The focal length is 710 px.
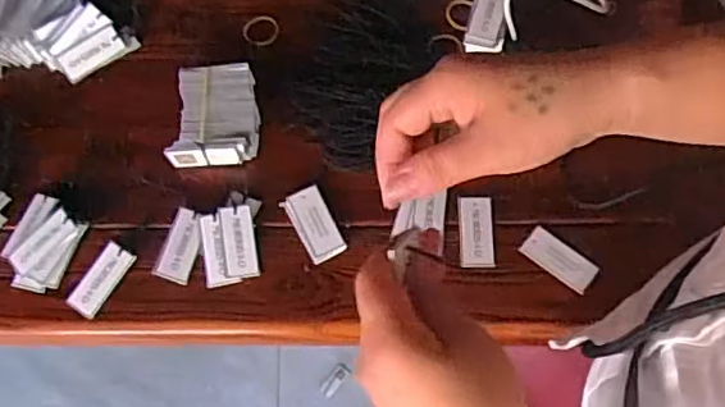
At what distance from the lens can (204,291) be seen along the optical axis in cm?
55.1

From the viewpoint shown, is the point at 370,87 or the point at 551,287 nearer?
the point at 551,287

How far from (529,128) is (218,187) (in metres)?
0.330

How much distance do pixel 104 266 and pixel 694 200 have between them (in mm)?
454

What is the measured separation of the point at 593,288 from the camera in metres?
0.530

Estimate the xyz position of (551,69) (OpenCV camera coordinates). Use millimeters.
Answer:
(85, -60, 322)

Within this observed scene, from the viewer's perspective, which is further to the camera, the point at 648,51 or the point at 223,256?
the point at 223,256

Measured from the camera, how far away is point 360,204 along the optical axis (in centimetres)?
56.6

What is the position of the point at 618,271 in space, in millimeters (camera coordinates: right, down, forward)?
(191, 51, 532)

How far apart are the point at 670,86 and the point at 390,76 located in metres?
0.308

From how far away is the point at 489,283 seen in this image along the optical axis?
21.24 inches

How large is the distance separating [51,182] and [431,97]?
1.273 feet

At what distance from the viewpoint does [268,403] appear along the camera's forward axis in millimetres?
1256

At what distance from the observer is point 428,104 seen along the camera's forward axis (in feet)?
1.118

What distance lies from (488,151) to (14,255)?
423mm

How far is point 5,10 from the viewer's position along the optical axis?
651mm

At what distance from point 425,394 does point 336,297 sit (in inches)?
9.66

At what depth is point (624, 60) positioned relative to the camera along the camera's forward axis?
321 millimetres

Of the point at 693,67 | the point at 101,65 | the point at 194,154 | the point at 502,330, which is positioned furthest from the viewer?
the point at 101,65

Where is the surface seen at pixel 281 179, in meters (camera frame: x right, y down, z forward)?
(-0.067, -0.019, 0.583)

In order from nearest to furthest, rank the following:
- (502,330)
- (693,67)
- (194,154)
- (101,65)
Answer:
(693,67)
(502,330)
(194,154)
(101,65)

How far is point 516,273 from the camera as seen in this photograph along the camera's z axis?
0.541m

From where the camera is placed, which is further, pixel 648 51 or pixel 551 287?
pixel 551 287
